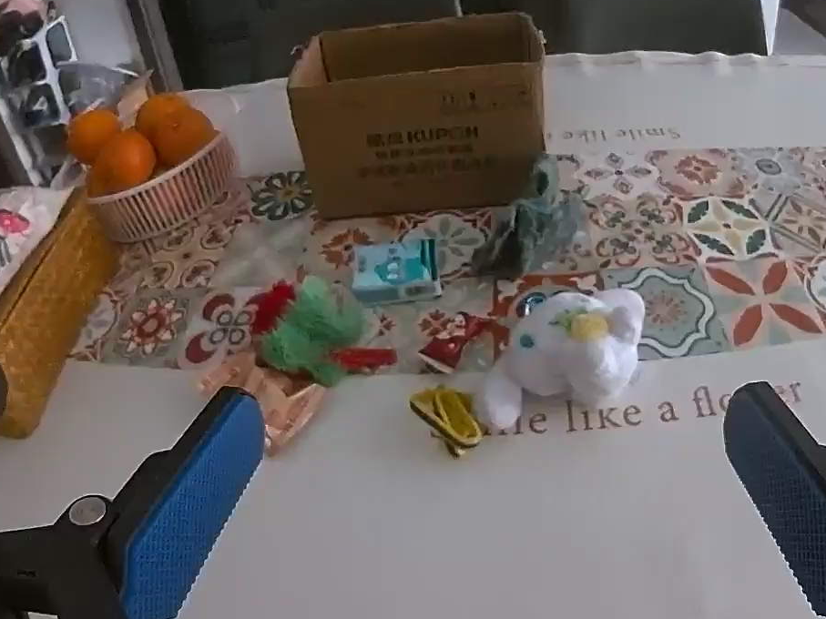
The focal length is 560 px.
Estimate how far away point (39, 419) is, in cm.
36.5
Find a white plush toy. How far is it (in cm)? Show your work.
Location: (572, 346)
Edges: (491, 370), (640, 334)
Span in the image = √((640 − 491)² + (370 − 334)²) = 153 px
Real span ≈ 10.4 cm
Depth = focal length × real span ÷ span in the image = 560 × 10.4 ÷ 153 = 38.1 cm
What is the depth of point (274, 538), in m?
0.31
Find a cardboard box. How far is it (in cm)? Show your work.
Location: (404, 116)
Edges: (295, 130), (542, 104)
Span in the image = √((542 − 295)² + (130 − 104)²) = 248 px
Real span ≈ 22.6 cm
Depth = focal length × real span ÷ span in the image = 560 × 22.6 ÷ 248 = 51.0 cm
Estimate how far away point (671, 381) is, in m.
0.39
